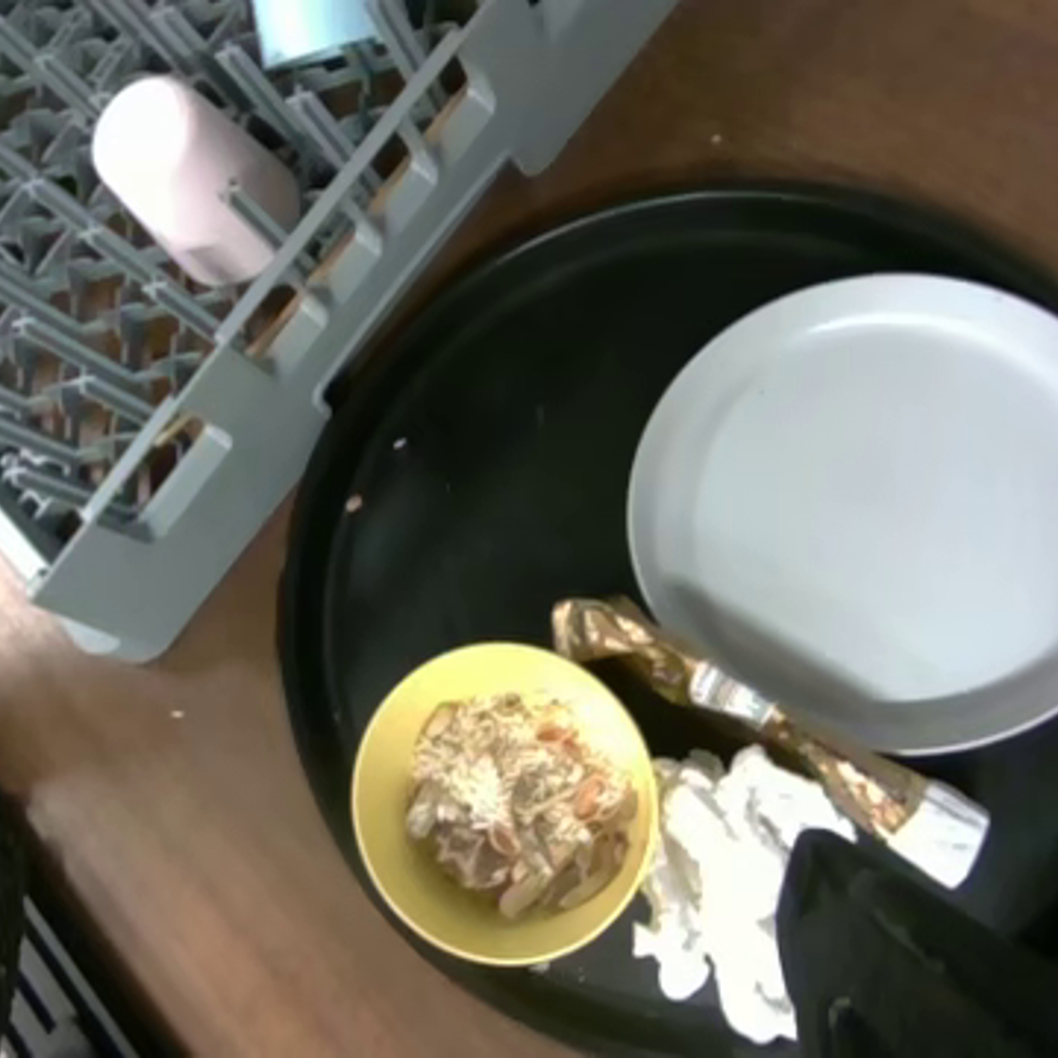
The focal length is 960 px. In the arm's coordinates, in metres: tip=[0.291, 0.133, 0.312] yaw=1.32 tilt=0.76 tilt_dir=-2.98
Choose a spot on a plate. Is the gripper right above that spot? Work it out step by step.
Plate: at (903, 512)
Where the gripper would land: (668, 802)
Gap right in the picture ≈ 0.094 m
Gap up in the picture ≈ 0.110 m
Picture right, in the arm's axes = (cos(yaw), sin(yaw)) = (cos(1.32), sin(1.32)) = (0.248, 0.969)
Picture up, in the arm's axes = (-sin(yaw), cos(yaw)) = (-0.969, 0.248)
Move = gap right × picture right + gap up × picture up = 0.094 × (0.248, 0.969) + 0.110 × (-0.969, 0.248) = (-0.083, 0.118) m
New position = tip + move = (0.291, 0.133) + (-0.083, 0.118) = (0.208, 0.251) m
Length of the move = √((-0.083)² + 0.118²) = 0.144 m
Lined up (within 0.02 m)? 0.144 ≥ 0.02, so no
